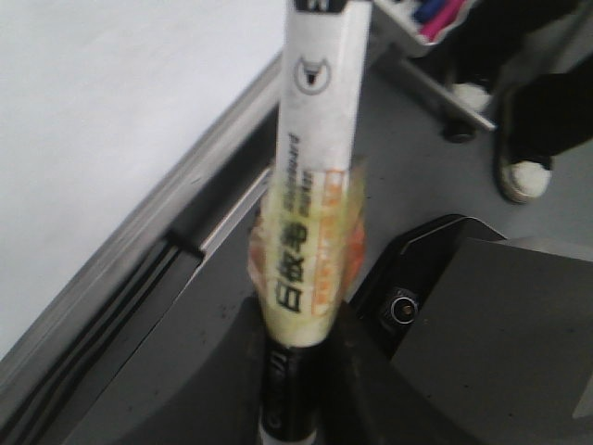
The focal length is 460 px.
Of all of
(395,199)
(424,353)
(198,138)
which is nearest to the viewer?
(198,138)

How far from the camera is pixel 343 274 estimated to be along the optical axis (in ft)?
0.322

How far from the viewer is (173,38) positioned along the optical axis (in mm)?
193

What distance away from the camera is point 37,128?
170mm

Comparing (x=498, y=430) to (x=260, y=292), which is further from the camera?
(x=498, y=430)

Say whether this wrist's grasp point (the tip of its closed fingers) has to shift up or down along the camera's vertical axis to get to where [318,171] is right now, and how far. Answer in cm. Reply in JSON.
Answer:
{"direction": "up", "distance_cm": 3.9}

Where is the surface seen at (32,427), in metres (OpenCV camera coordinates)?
(-0.210, 0.178, 0.366)

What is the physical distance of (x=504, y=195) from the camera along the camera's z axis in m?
1.112

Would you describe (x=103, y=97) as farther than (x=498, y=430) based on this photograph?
No

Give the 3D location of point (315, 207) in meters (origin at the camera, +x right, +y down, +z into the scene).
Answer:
(0.004, 0.001, 0.089)

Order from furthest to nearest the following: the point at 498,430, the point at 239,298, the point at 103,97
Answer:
the point at 239,298
the point at 498,430
the point at 103,97

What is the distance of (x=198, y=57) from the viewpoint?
204mm

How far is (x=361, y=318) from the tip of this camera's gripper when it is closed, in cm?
82.4

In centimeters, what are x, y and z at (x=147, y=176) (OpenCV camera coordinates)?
(-6.8, -1.2, 20.7)

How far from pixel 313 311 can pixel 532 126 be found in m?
1.096

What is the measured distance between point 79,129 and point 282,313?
12.9 cm

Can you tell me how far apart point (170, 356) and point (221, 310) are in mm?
141

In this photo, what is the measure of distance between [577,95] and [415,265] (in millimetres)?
460

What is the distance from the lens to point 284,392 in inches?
3.85

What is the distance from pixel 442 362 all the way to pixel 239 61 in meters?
0.630

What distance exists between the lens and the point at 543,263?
2.162 feet

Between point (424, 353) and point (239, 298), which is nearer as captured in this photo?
point (424, 353)

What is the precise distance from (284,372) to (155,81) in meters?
0.143

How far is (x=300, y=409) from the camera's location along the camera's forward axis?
9.9 cm

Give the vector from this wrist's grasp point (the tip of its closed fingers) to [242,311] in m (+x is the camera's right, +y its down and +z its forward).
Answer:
(-0.012, -0.009, -0.012)

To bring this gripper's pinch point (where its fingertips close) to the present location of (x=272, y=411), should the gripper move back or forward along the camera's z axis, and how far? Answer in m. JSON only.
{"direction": "back", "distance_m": 0.017}

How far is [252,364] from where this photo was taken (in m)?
0.081
